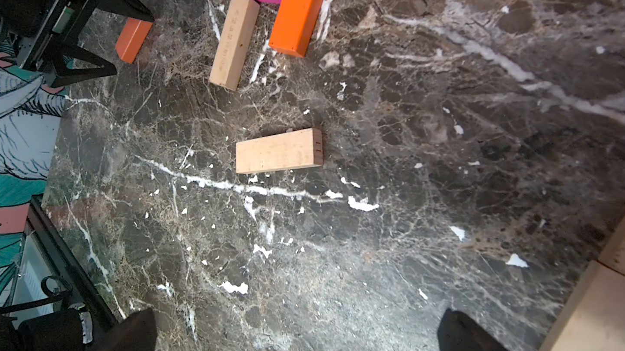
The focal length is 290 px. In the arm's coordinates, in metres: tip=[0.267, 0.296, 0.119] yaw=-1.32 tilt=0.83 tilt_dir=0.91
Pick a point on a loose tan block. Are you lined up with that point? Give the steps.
Loose tan block: pixel (278, 151)
Spot straight below the gripper: (390, 270)
Gap right in the image ~ -0.077 m
Gap up in the image ~ 0.075 m
Image right, in the arm's axes = (cos(yaw), sin(yaw)) = (cos(-1.32), sin(-1.32)) = (0.248, -0.969)
Image up, in the arm's axes = (-sin(yaw), cos(yaw)) = (0.969, 0.248)
Move = gap right * image right + gap up * image up = -0.077 * (0.248, -0.969) + 0.075 * (0.969, 0.248) = (0.054, 0.093) m
New position = tip + move = (0.267, 0.296) + (0.054, 0.093) = (0.321, 0.389) m
Distance to move = sqrt(0.054**2 + 0.093**2) = 0.108 m
Lined up (within 0.02 m)? 0.108 >= 0.02, so no
